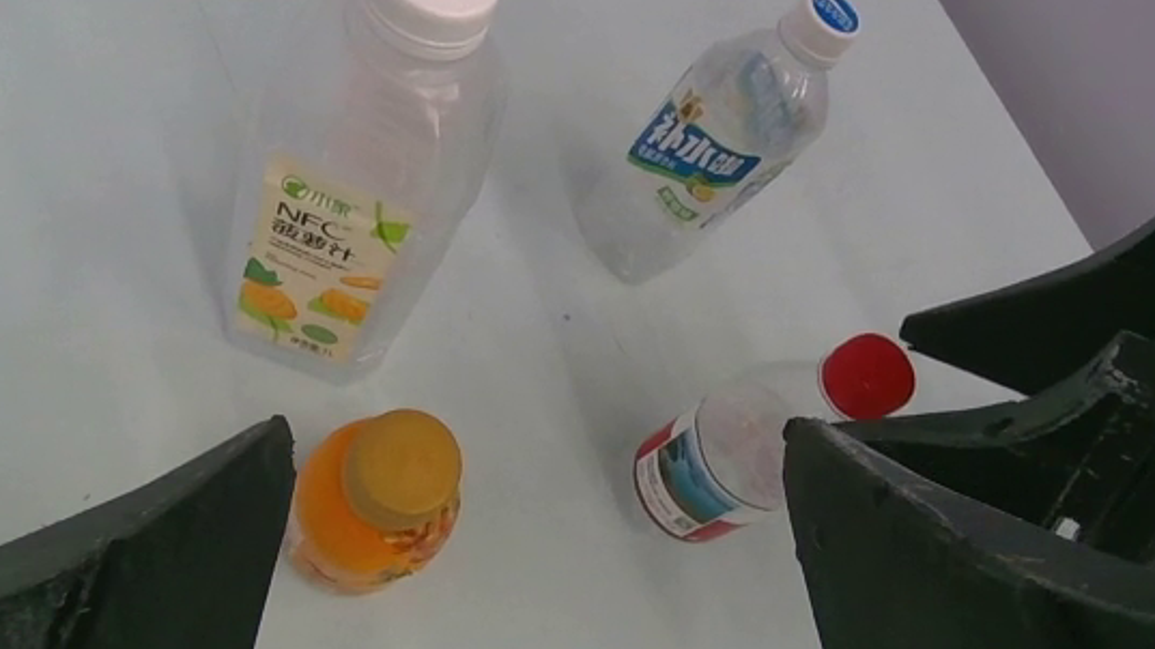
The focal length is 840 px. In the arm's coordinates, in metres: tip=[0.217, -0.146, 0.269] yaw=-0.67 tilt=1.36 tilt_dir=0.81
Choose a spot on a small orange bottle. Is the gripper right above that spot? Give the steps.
Small orange bottle: pixel (377, 495)
Spot straight below the gripper: (323, 625)
Error right in the picture ≈ -0.002 m
Error up in the picture ≈ 0.028 m
Picture right, in the arm's axes = (cos(yaw), sin(yaw)) = (cos(-0.67), sin(-0.67)) = (0.784, -0.621)
Picture up, in the arm's axes = (-sin(yaw), cos(yaw)) = (0.621, 0.784)
Move = error right * picture right + error up * picture up = -0.002 * (0.784, -0.621) + 0.028 * (0.621, 0.784) = (0.016, 0.023) m
New position = tip + move = (0.217, -0.146) + (0.016, 0.023) = (0.233, -0.123) m
Length of the move = sqrt(0.016^2 + 0.023^2) = 0.028 m
Lined up (within 0.02 m)? 0.028 >= 0.02, so no
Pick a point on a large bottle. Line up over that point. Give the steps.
Large bottle: pixel (377, 114)
Spot straight below the gripper: (323, 625)
Error right in the picture ≈ -0.025 m, ignoring height (the point only appears right of the landing spot because of the viewpoint)
Error up in the picture ≈ 0.123 m
Picture right, in the arm's axes = (cos(yaw), sin(yaw)) = (cos(-0.67), sin(-0.67)) = (0.784, -0.621)
Picture up, in the arm's axes = (-sin(yaw), cos(yaw)) = (0.621, 0.784)
Move = error right * picture right + error up * picture up = -0.025 * (0.784, -0.621) + 0.123 * (0.621, 0.784) = (0.057, 0.112) m
New position = tip + move = (0.217, -0.146) + (0.057, 0.112) = (0.274, -0.034) m
Length of the move = sqrt(0.057^2 + 0.112^2) = 0.126 m
Already lined up (within 0.02 m)? 0.126 >= 0.02, so no
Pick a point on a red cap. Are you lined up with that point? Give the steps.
Red cap: pixel (865, 377)
Spot straight below the gripper: (323, 625)
Error right in the picture ≈ 0.169 m
Error up in the picture ≈ 0.077 m
Picture right, in the arm's axes = (cos(yaw), sin(yaw)) = (cos(-0.67), sin(-0.67)) = (0.784, -0.621)
Picture up, in the arm's axes = (-sin(yaw), cos(yaw)) = (0.621, 0.784)
Move = error right * picture right + error up * picture up = 0.169 * (0.784, -0.621) + 0.077 * (0.621, 0.784) = (0.180, -0.045) m
New position = tip + move = (0.217, -0.146) + (0.180, -0.045) = (0.397, -0.191) m
Length of the move = sqrt(0.180^2 + (-0.045)^2) = 0.186 m
Lined up (within 0.02 m)? 0.186 >= 0.02, so no
